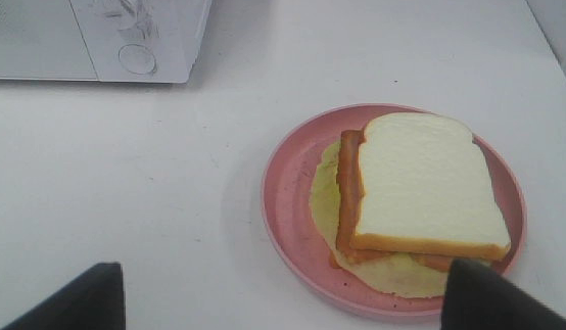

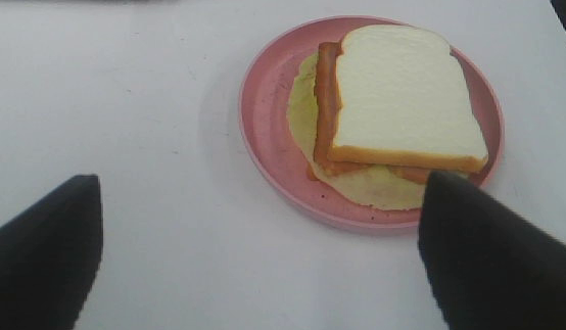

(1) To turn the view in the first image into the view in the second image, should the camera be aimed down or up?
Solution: down
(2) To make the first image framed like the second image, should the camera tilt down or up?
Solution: down
